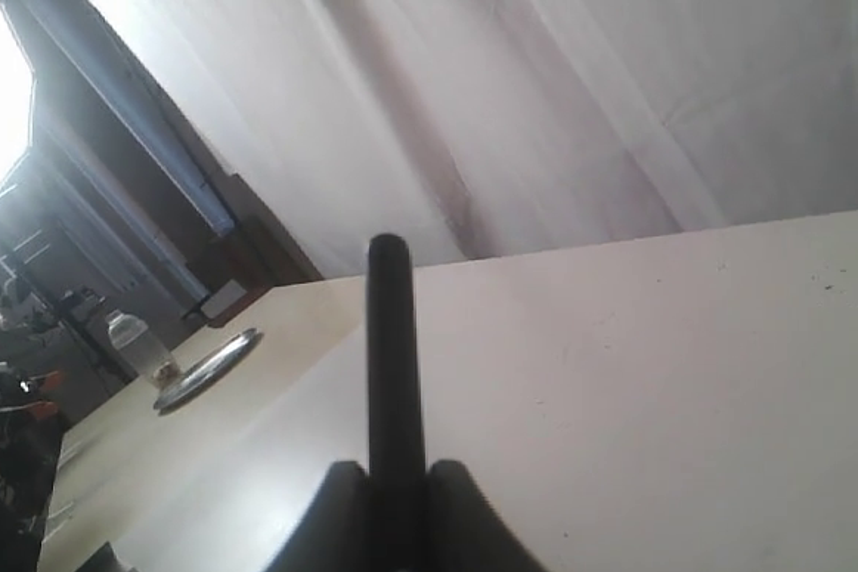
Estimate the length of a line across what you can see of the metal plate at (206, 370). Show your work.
True size ≈ 26.3 cm
Edge pixels: (157, 408), (259, 332)
Apparent size = √((259 - 157)² + (408 - 332)²) = 127 px
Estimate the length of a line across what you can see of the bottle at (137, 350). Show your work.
True size ≈ 8.7 cm
Edge pixels: (127, 360), (155, 336)
Apparent size = √((155 - 127)² + (360 - 336)²) = 37 px
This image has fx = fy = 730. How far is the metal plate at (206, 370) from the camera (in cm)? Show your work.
Depth = focal length × true size / apparent size = 730 × 26.3 / 127 = 151.2 cm
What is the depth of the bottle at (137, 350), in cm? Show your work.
Depth = focal length × true size / apparent size = 730 × 8.7 / 37 = 171.6 cm
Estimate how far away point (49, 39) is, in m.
3.482
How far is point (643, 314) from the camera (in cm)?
52.1
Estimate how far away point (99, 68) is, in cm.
330.8
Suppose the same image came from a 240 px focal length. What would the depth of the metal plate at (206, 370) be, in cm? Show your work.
Depth = focal length × true size / apparent size = 240 × 26.3 / 127 = 49.7 cm
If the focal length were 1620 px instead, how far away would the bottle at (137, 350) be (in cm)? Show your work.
Depth = focal length × true size / apparent size = 1620 × 8.7 / 37 = 380.9 cm
